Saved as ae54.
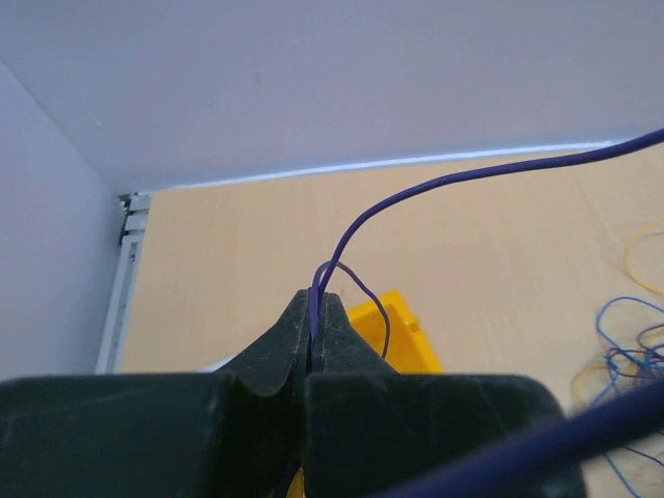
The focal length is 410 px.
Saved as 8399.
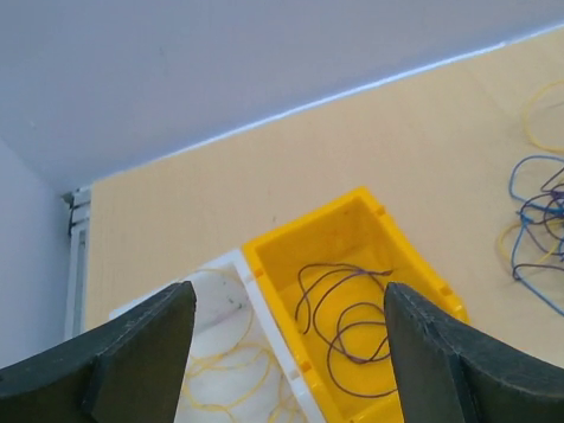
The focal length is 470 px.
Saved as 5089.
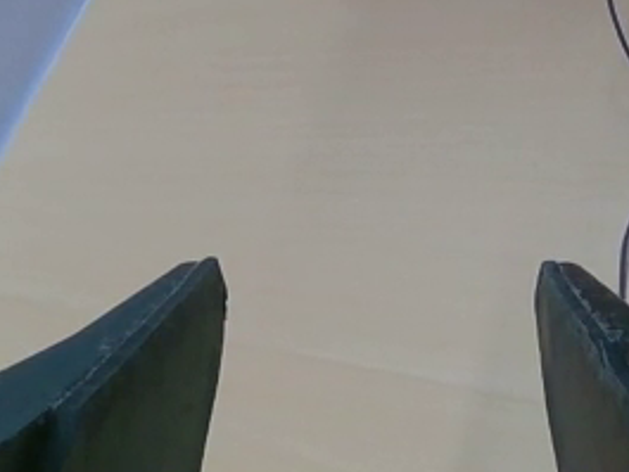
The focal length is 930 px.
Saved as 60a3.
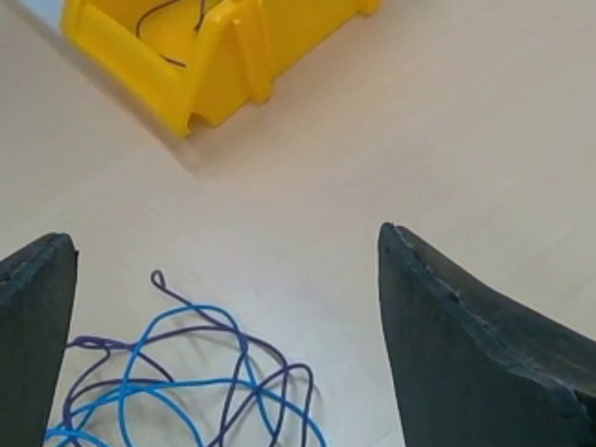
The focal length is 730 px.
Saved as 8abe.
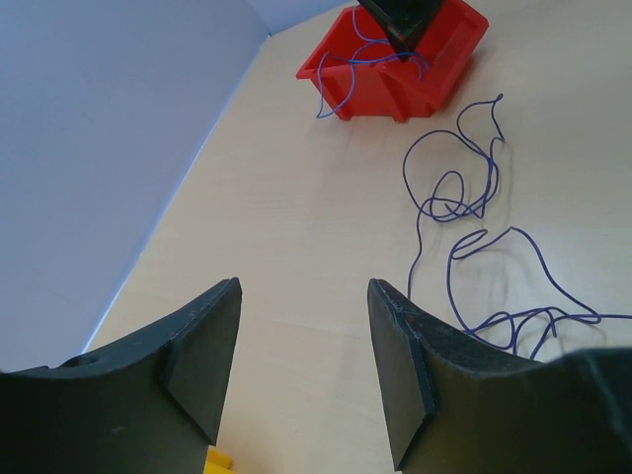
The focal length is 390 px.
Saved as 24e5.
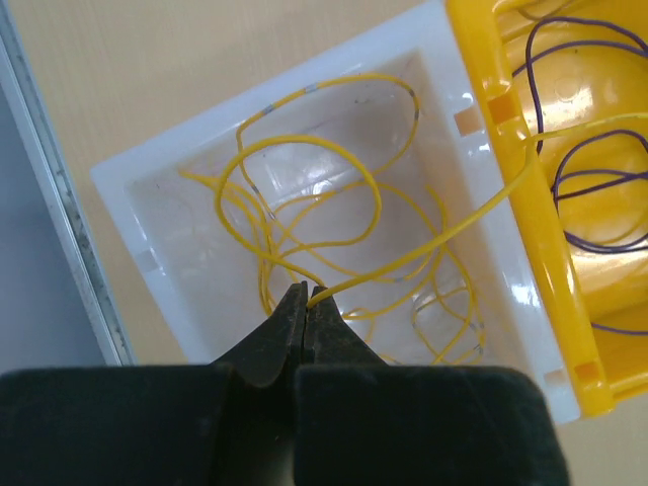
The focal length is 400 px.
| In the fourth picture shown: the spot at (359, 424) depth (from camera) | 30.6cm |
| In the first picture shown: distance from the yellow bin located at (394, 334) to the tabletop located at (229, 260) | 19.8cm |
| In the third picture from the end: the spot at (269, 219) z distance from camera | 36.3cm |
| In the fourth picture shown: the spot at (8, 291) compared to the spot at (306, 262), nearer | The spot at (8, 291) |
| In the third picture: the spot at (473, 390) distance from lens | 33.0cm |
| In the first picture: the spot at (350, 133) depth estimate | 45.5cm |
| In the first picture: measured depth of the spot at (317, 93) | 40.5cm |
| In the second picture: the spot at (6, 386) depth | 7.0cm |
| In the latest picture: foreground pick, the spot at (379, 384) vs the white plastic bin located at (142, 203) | The spot at (379, 384) |
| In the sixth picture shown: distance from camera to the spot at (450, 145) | 11.6cm |
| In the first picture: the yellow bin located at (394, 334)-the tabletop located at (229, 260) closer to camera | The yellow bin |
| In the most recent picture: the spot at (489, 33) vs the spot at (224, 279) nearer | The spot at (489, 33) |
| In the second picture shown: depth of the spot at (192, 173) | 57.9cm |
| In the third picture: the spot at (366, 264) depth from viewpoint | 39.2cm |
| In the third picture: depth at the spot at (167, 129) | 53.9cm |
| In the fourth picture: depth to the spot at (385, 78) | 40.2cm |
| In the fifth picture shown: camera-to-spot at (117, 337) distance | 53.0cm |
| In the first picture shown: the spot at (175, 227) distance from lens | 46.1cm |
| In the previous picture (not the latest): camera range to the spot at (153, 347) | 8.2cm |
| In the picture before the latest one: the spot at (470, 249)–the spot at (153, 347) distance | 27.8cm |
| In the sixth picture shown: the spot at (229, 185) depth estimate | 19.2cm |
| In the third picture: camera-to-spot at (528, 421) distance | 31.1cm |
